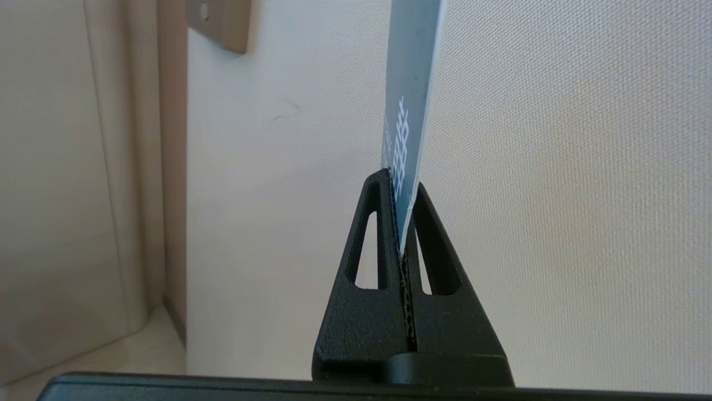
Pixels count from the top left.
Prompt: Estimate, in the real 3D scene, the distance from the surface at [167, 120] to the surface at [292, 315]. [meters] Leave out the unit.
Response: 0.51

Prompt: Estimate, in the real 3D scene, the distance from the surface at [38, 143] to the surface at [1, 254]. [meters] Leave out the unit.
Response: 0.22

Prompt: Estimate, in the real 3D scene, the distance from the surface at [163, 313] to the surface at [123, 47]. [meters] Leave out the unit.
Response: 0.67

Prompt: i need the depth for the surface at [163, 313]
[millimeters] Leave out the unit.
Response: 949

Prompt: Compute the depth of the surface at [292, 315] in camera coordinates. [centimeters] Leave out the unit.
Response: 37

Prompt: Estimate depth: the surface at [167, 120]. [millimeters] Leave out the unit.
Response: 687

